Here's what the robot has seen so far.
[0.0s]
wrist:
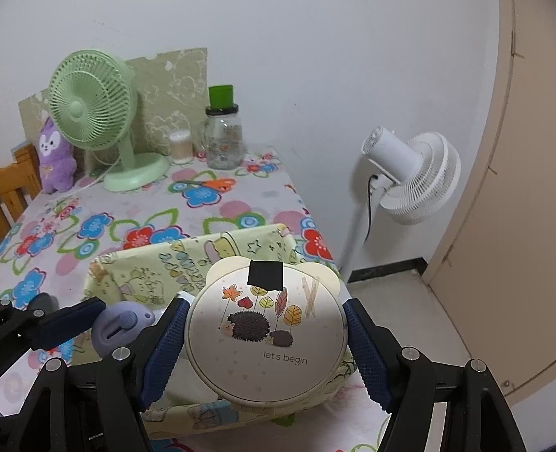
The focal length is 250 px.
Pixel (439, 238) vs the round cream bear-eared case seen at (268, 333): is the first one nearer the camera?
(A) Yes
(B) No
(B) No
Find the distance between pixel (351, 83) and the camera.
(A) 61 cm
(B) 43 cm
(A) 61 cm
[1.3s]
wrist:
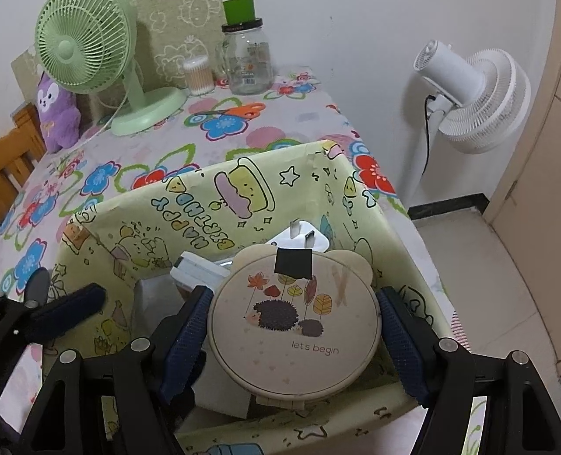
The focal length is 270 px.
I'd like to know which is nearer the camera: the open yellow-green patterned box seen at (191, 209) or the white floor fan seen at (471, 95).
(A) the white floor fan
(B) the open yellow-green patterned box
(B) the open yellow-green patterned box
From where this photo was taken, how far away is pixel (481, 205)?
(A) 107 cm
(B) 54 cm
(A) 107 cm
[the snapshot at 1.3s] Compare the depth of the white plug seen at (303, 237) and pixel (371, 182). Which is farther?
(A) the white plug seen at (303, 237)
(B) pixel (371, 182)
(B) pixel (371, 182)
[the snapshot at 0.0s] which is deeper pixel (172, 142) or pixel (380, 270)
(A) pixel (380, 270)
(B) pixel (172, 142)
(A) pixel (380, 270)
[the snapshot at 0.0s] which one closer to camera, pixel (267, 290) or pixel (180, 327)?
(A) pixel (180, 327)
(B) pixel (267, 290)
(A) pixel (180, 327)
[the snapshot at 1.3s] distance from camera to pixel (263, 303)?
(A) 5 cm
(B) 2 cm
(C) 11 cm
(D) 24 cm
(C) 11 cm
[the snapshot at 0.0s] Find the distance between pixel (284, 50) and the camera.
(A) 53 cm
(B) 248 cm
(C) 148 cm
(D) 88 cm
(A) 53 cm
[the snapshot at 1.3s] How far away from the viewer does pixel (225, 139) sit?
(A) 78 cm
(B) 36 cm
(B) 36 cm
